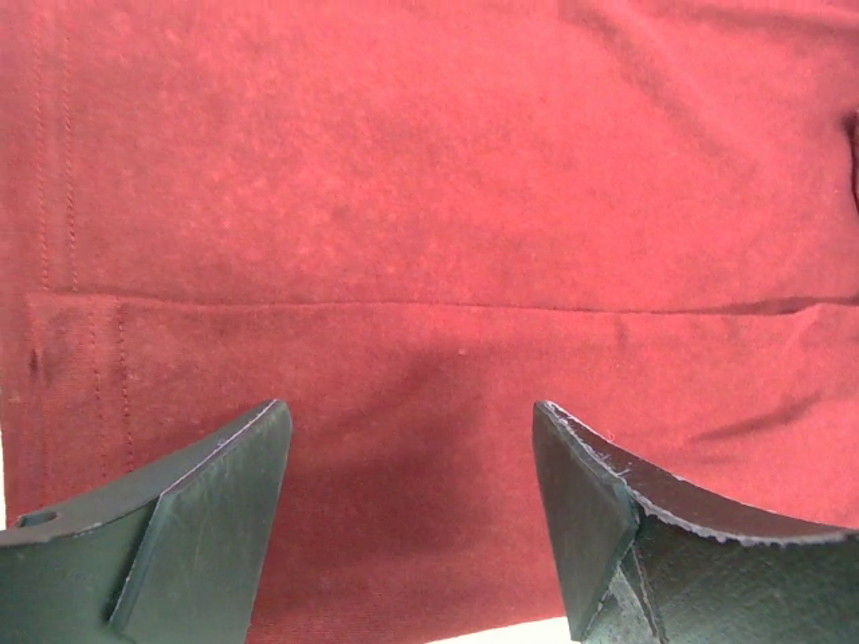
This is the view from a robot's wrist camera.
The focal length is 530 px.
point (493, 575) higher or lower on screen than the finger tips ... lower
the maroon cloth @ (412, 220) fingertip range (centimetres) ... 7.1
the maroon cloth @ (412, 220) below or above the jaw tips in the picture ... above
